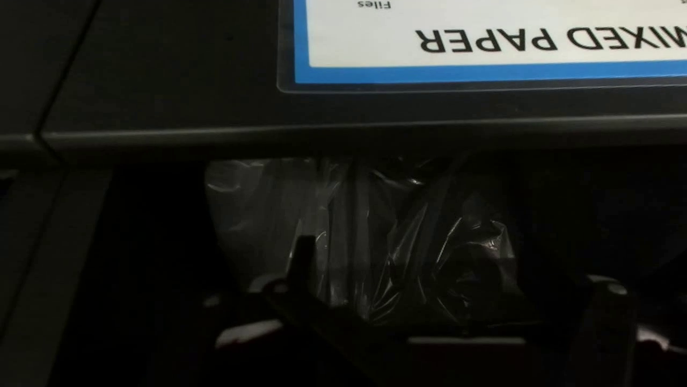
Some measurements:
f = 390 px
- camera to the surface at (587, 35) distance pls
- 20.2 centimeters
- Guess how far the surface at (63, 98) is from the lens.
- 16.2 centimeters
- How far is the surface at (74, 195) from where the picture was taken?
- 16.2 centimeters
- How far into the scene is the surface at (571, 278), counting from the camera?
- 12.6 centimeters
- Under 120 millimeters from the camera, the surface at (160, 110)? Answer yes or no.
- no
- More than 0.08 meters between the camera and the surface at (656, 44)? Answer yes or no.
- yes
